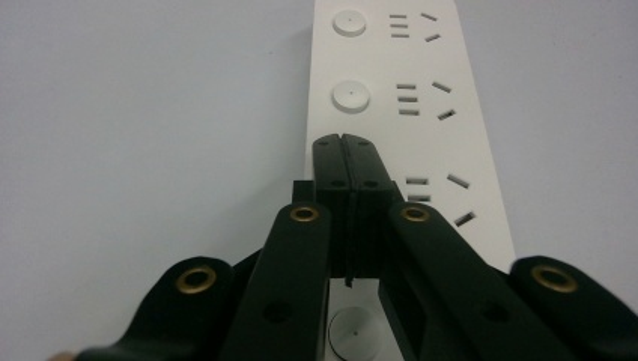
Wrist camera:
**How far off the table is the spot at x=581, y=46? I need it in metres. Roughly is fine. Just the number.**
0.00

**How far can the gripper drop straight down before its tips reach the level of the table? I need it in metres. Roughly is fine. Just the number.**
0.03

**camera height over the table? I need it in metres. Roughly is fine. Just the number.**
0.13

